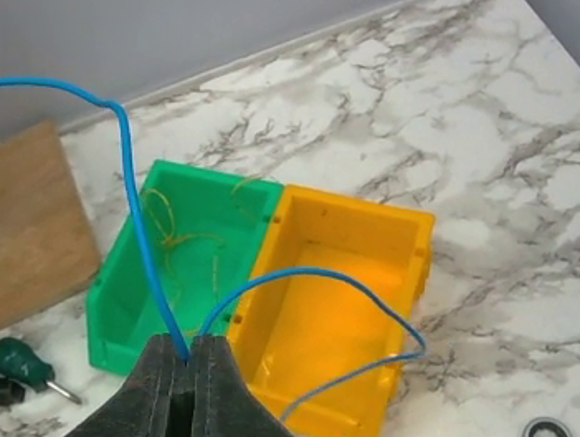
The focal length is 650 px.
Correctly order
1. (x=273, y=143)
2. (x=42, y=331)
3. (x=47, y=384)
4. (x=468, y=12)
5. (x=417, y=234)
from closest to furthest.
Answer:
1. (x=417, y=234)
2. (x=47, y=384)
3. (x=42, y=331)
4. (x=273, y=143)
5. (x=468, y=12)

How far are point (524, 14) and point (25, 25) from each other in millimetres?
502

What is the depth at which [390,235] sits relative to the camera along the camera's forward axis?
20.89 inches

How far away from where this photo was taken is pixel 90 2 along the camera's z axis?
625mm

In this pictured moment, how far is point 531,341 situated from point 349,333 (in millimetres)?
139

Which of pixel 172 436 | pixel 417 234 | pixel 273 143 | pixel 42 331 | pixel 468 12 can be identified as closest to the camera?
pixel 172 436

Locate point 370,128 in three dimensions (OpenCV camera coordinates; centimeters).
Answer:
(7.7, -8.7, 65.4)

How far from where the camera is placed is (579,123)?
0.623 metres

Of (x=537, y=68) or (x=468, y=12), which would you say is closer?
(x=537, y=68)

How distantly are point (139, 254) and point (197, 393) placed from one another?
1.502 feet

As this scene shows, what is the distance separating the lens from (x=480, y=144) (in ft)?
2.054

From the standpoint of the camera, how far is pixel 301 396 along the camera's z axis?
0.514 metres

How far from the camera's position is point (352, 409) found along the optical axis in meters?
0.504

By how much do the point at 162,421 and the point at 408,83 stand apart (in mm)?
625

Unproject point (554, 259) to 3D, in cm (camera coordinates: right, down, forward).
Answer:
(21.5, 3.4, 55.5)

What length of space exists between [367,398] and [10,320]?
1.094 ft

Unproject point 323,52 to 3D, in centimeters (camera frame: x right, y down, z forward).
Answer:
(3.3, -17.7, 71.9)

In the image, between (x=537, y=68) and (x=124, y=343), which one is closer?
(x=124, y=343)

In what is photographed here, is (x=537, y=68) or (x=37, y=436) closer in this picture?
(x=37, y=436)

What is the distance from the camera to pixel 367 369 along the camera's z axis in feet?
1.699

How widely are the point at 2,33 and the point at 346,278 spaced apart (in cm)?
40.5

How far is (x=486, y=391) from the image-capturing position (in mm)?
504

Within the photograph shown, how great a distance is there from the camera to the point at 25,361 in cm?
53.4
